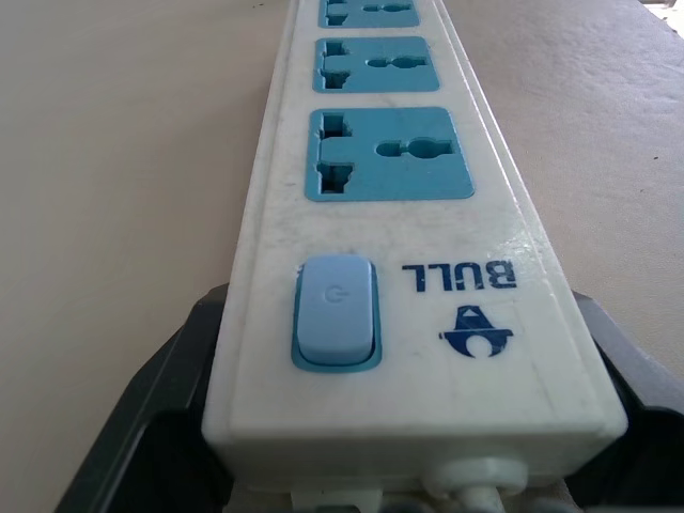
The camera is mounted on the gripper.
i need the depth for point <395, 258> ~0.069 m
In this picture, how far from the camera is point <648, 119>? ~0.156 m
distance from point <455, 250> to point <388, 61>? ~0.069 m
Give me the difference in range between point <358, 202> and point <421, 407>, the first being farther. ~0.023 m
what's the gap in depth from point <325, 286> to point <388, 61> ~0.051 m
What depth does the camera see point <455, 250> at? ~0.070 m
